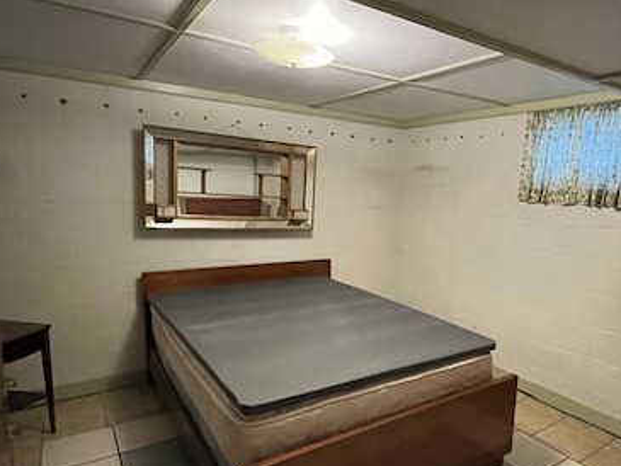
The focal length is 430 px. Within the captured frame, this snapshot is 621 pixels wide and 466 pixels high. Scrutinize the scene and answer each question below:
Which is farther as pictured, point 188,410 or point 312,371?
point 188,410

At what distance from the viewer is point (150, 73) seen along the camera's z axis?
9.97 feet

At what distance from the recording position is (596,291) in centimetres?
250

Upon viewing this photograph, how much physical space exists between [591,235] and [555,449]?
1367 mm

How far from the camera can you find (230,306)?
9.62ft

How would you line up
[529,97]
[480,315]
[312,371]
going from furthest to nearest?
[480,315], [529,97], [312,371]

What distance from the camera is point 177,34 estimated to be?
219 cm

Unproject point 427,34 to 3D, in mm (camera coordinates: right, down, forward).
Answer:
(529, -854, 1853)

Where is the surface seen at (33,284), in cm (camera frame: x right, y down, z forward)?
(-172, 35, 309)

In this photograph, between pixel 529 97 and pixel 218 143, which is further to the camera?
pixel 218 143

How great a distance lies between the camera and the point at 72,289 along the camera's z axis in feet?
10.5

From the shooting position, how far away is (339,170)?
4.04m

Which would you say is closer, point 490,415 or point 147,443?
point 490,415

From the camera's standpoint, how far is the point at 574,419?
102 inches

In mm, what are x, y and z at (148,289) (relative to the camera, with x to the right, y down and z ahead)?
(-1125, 434, 3358)

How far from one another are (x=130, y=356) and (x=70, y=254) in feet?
2.72

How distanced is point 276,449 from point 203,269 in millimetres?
2145

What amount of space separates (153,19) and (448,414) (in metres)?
2.18

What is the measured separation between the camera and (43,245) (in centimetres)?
310

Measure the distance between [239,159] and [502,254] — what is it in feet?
7.39

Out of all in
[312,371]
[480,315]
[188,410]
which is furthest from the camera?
[480,315]

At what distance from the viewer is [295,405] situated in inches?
64.3

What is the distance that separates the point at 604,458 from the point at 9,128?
406 centimetres
